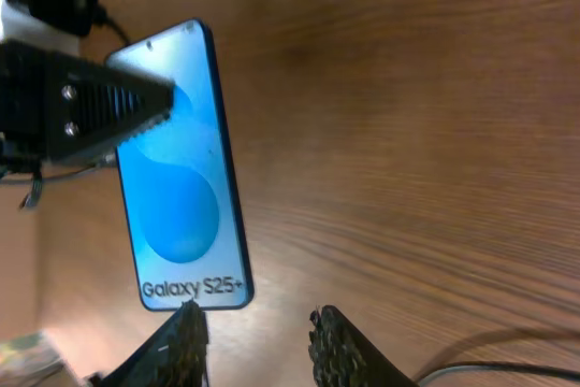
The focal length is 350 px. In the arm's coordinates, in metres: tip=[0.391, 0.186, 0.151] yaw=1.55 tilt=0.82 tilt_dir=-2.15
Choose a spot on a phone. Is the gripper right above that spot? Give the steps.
Phone: pixel (177, 181)
Where the gripper would land: (439, 245)
Offset right in the picture ≈ -0.103 m
Offset up in the picture ≈ 0.039 m
Picture right, in the arm's axes = (cos(yaw), sin(yaw)) = (cos(1.55), sin(1.55)) = (0.021, 1.000)
Picture up, in the arm's axes = (-sin(yaw), cos(yaw)) = (-1.000, 0.021)
Move = offset right · picture right + offset up · picture up = -0.103 · (0.021, 1.000) + 0.039 · (-1.000, 0.021) = (-0.041, -0.102) m
Goal = tip + move = (0.391, 0.186) + (-0.041, -0.102) = (0.350, 0.084) m
Length of the move = √((-0.041)² + (-0.102)²) = 0.110 m
Lined up (within 0.02 m)? 0.110 ≥ 0.02, so no
